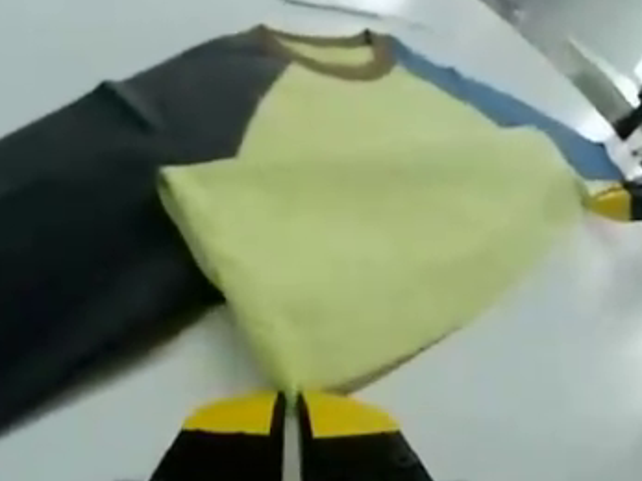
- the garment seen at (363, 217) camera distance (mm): 186
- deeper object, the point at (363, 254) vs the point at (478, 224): point at (478, 224)
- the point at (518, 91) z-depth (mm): 466
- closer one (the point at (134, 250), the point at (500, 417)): point at (134, 250)
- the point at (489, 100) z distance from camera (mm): 384
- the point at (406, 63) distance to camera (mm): 340
